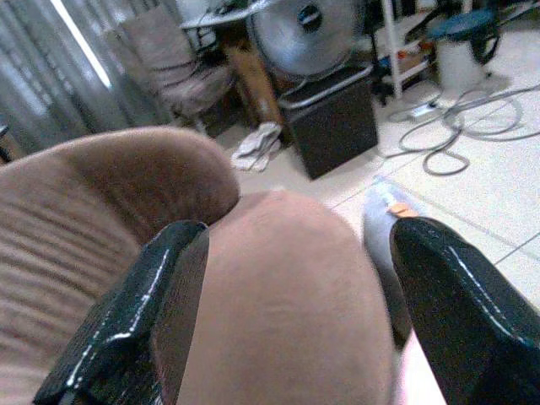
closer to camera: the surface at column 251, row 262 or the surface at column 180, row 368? the surface at column 180, row 368
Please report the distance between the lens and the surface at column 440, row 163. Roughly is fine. roughly 132 cm
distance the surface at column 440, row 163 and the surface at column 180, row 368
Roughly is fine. roughly 143 cm
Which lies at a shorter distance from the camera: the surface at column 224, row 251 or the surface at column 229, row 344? the surface at column 229, row 344
